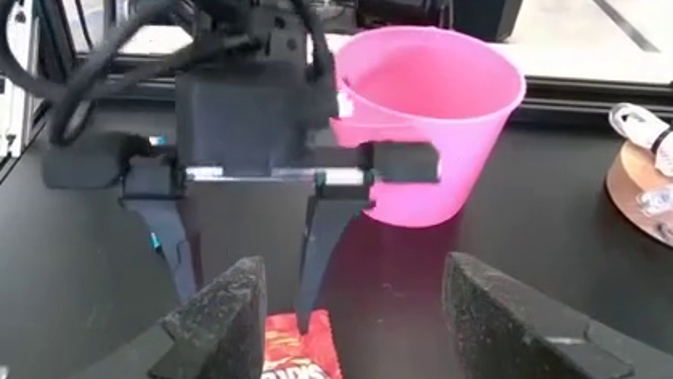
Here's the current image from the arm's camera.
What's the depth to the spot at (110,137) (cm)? Looking through the camera, the spot at (110,137) is about 22.9 cm away.
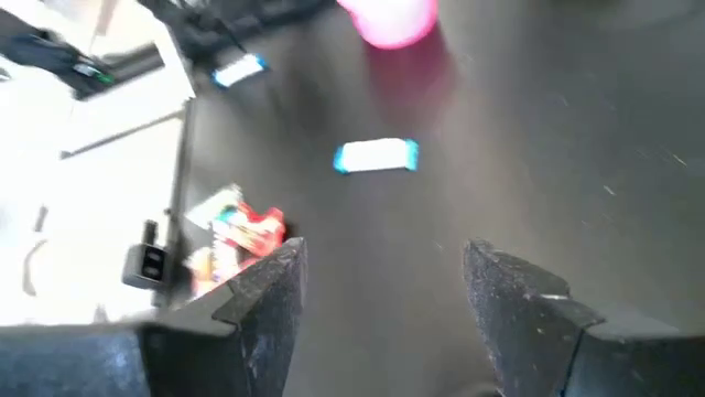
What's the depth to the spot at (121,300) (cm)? Looking through the camera, the spot at (121,300) is about 46.2 cm away.
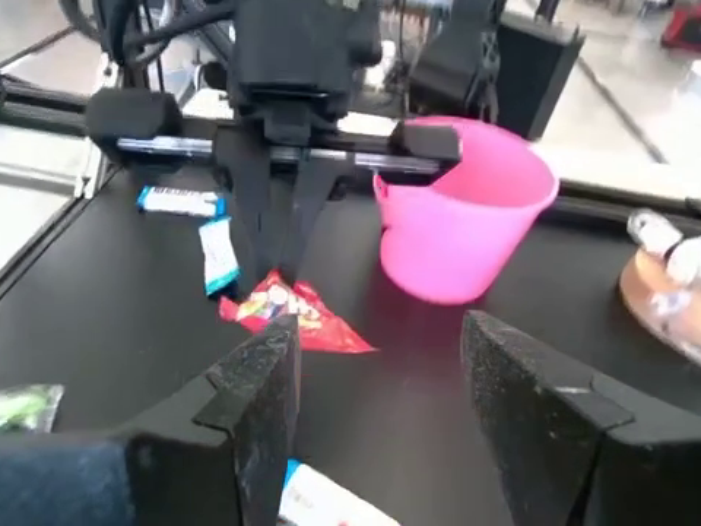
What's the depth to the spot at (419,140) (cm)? Looking through the camera, the spot at (419,140) is about 24.1 cm away.
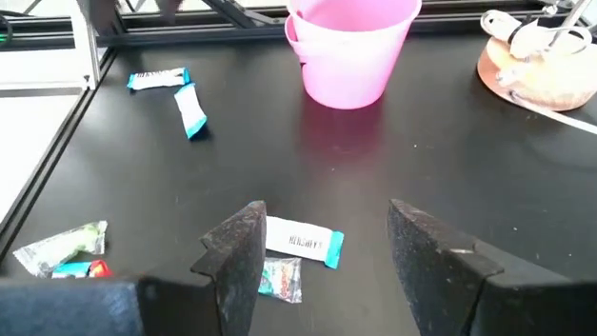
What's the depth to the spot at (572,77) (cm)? Looking through the camera, the spot at (572,77) is about 36.1 cm away.
